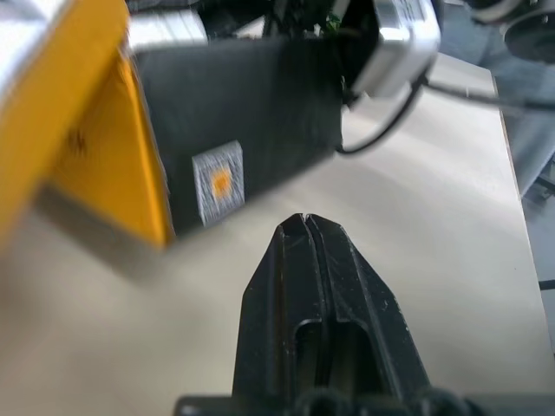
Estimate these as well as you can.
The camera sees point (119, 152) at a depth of 4.6 inches.
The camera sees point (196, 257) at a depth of 7.5 inches.
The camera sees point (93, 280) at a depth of 6.6 inches.
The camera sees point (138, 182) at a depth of 4.6 inches.
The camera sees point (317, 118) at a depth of 6.8 inches.
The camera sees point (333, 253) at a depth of 2.9 inches.
